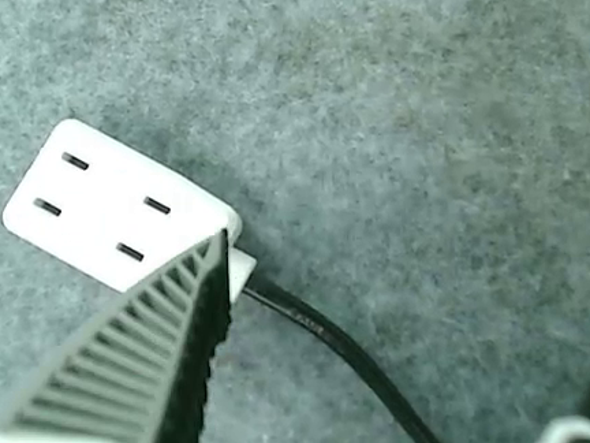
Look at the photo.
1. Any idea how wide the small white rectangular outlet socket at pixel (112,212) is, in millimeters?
34 millimeters.
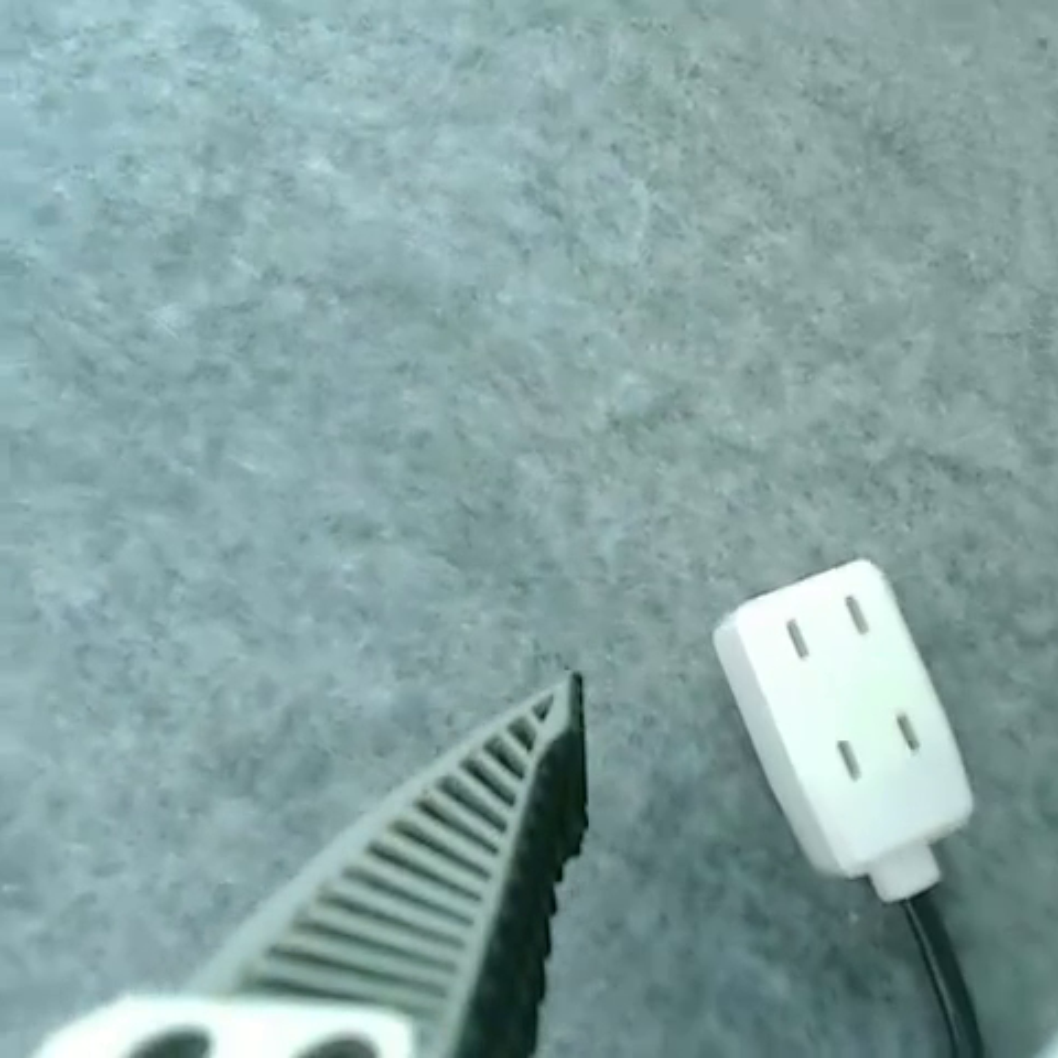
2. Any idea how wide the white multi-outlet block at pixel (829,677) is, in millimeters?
27 millimeters.
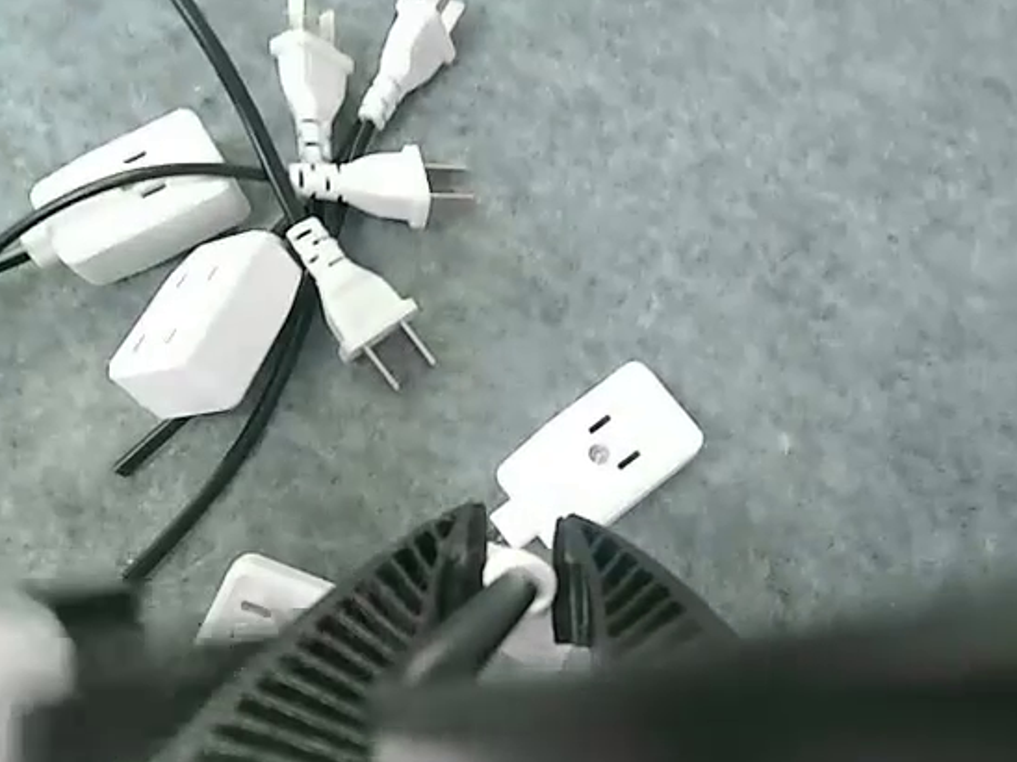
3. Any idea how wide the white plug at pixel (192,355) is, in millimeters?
34 millimeters.
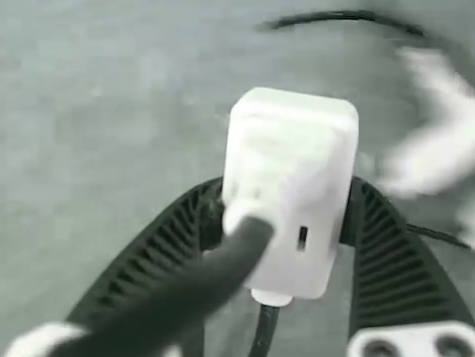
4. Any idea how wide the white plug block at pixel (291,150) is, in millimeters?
32 millimeters.
